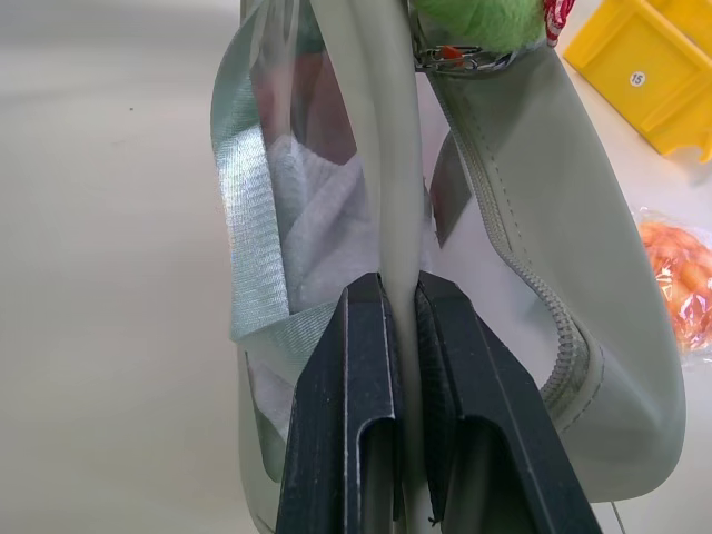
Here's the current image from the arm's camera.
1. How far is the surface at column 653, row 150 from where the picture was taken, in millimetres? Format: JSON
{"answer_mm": 431}
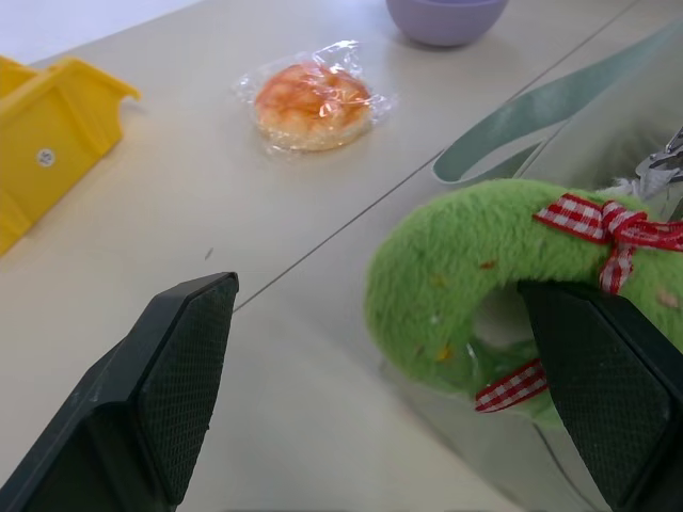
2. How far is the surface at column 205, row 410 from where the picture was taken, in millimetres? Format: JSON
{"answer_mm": 79}
